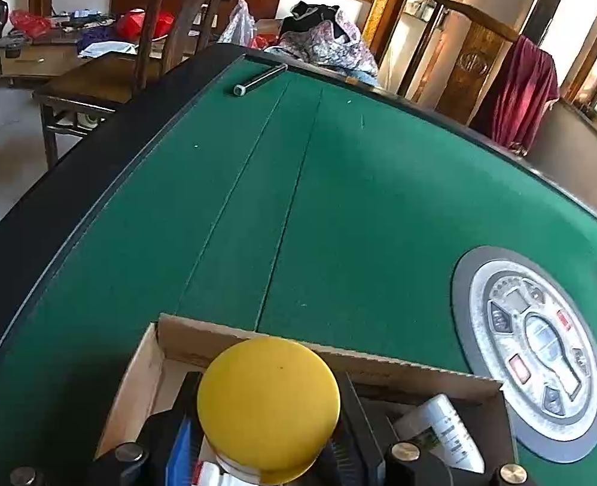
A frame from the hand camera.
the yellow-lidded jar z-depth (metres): 0.09
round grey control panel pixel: (532, 350)
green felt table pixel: (358, 194)
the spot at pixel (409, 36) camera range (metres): 1.81
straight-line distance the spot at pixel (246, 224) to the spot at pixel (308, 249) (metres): 0.05
